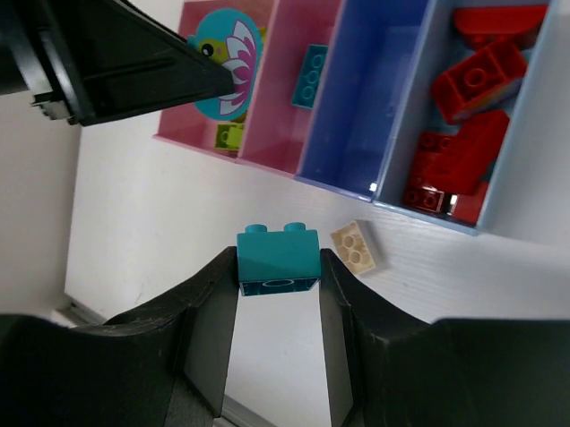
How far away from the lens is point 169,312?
81 mm

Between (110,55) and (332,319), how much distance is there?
0.181 m

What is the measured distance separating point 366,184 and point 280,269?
0.228 m

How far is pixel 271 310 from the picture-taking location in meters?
0.407

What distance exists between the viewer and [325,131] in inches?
12.40

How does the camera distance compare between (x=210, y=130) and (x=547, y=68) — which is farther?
(x=210, y=130)

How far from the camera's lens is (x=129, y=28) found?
0.185m

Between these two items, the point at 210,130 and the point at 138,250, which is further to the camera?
the point at 138,250

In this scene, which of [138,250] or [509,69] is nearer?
[509,69]

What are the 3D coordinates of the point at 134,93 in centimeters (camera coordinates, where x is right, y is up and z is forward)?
(-8.4, 6.7, 19.8)

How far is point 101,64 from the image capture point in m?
0.189

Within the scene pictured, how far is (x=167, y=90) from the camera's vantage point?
7.92 inches

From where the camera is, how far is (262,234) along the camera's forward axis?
13.6 cm

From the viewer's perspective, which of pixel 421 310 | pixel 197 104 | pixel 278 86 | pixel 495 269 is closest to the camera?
pixel 197 104

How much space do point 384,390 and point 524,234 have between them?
10.67 inches

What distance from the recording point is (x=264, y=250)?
13.4 centimetres

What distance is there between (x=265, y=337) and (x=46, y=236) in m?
0.547

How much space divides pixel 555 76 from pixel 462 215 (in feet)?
0.411

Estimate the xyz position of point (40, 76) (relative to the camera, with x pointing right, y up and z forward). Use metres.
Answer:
(-0.123, 0.069, 0.178)

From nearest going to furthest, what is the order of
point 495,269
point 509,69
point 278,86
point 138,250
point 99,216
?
point 509,69, point 495,269, point 278,86, point 138,250, point 99,216

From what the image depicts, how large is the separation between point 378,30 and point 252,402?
42.9 cm

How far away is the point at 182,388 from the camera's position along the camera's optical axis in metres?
0.073

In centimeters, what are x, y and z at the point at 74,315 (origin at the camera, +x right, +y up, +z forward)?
(-41.2, -20.0, 69.3)
